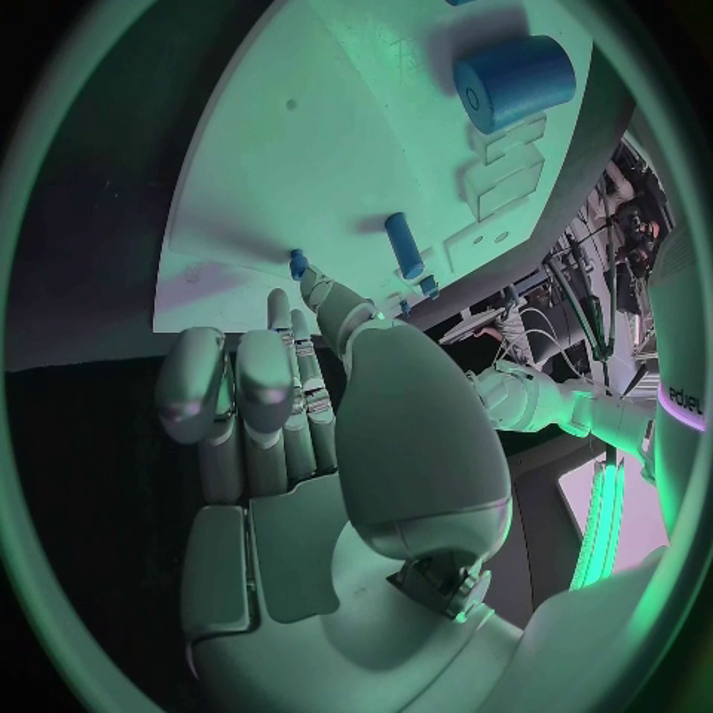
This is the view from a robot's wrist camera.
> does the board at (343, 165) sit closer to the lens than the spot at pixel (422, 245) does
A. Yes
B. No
A.
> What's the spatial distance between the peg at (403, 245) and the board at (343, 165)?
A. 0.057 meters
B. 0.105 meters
A.
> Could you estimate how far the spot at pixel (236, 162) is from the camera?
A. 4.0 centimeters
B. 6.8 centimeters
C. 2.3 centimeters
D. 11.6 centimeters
B.
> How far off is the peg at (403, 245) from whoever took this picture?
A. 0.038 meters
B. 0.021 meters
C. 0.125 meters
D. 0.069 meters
C.
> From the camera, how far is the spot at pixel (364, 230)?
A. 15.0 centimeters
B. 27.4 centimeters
A.
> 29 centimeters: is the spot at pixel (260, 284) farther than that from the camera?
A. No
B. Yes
A.
